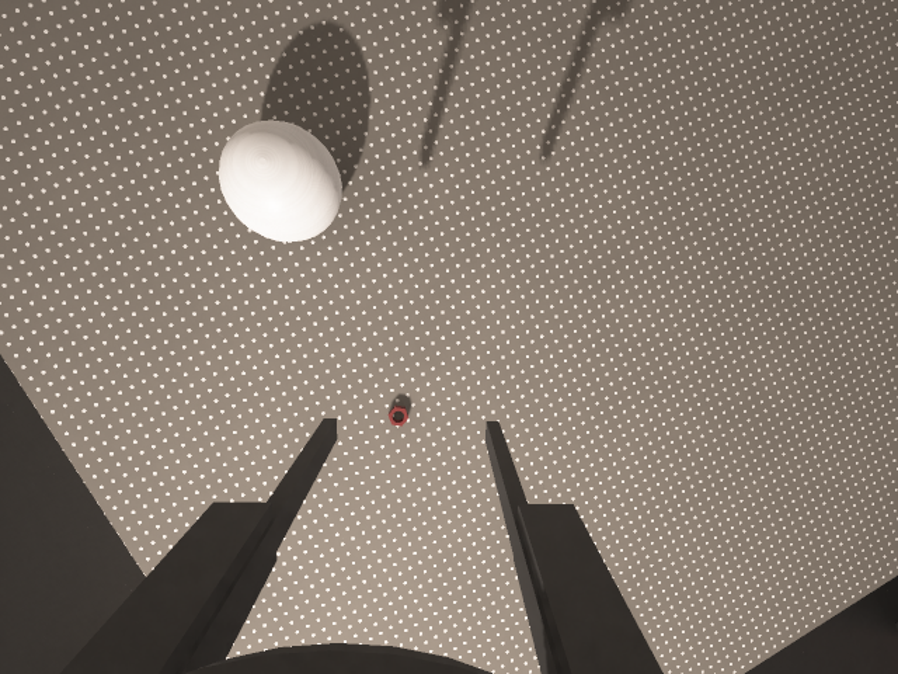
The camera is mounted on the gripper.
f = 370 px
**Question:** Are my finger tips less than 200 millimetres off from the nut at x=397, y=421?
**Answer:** Yep

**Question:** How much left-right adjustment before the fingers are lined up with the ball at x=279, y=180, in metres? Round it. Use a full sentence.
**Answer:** The off-center distance of the ball at x=279, y=180 from the gripper centerline is 0.07 metres left.

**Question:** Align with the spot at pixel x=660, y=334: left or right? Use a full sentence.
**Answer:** Relative to my fingers, the spot at pixel x=660, y=334 is on my right.

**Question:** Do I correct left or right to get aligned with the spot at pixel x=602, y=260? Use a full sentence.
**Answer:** To line up with the spot at pixel x=602, y=260, the gripper must shift right.

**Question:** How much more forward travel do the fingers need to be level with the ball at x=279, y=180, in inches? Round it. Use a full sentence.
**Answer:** Looking down the gripper's axis, the fingertips are behind the ball at x=279, y=180 by 2 inches.

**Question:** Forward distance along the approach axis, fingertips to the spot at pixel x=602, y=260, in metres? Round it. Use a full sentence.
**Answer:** The remaining forward travel before the fingers are even with the spot at pixel x=602, y=260 is 0.13 metres.

